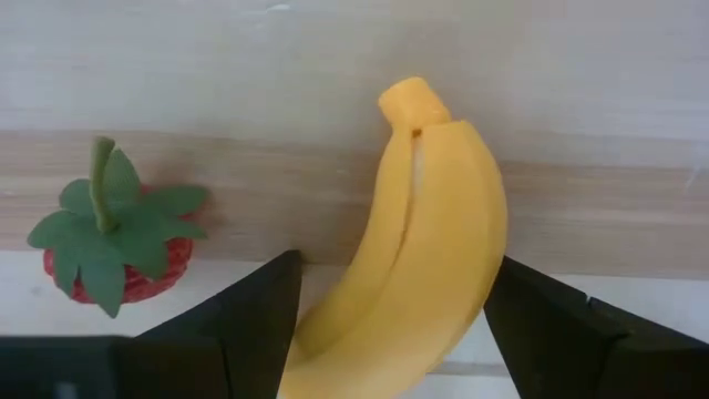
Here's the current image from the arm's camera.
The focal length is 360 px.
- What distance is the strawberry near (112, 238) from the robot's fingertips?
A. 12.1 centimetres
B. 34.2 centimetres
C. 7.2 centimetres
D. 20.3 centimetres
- C.
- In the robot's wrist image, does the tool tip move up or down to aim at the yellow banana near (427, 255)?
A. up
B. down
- A.
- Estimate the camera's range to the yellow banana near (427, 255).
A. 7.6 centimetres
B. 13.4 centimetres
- A.
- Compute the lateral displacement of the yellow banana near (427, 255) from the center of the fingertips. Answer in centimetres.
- Right 0.4 centimetres.
